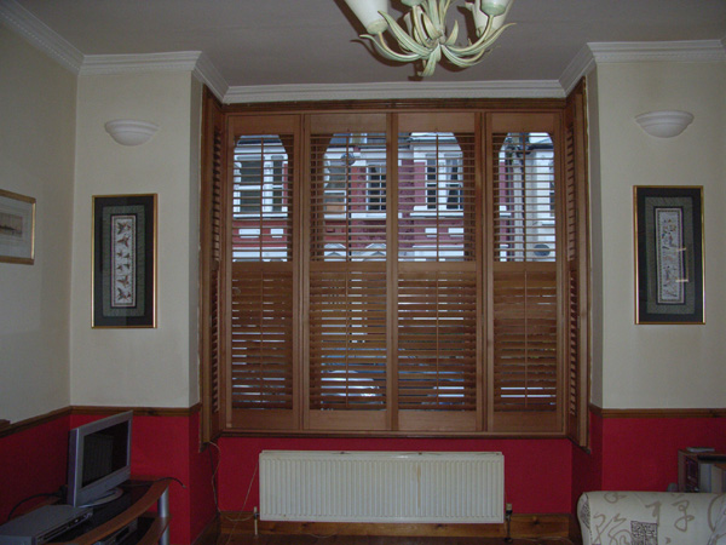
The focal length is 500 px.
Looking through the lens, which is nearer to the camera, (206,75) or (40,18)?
(40,18)

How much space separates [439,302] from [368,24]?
177 centimetres

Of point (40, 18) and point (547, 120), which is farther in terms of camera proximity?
point (547, 120)

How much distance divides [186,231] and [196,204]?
19cm

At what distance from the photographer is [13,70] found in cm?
216

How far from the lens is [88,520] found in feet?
6.49

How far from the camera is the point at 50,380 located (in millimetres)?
2416

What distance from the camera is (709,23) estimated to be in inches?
90.7

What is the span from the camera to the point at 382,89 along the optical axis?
293cm

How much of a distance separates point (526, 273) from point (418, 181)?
0.81 meters

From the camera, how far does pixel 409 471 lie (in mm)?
2775

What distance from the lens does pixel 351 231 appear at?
9.50 ft

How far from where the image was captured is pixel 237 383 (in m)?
2.88

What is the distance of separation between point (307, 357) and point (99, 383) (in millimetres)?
1089

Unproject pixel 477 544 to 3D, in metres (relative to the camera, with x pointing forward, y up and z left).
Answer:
(2.82, -1.54, -0.65)

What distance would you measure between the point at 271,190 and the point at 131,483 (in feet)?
5.49

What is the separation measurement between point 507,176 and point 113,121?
6.98 ft

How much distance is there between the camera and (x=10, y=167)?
2.14m

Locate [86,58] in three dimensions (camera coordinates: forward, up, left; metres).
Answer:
(2.62, 1.12, 1.45)

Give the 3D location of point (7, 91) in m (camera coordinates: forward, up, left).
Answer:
(2.13, 0.77, 1.51)

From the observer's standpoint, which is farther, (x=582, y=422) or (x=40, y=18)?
(x=582, y=422)
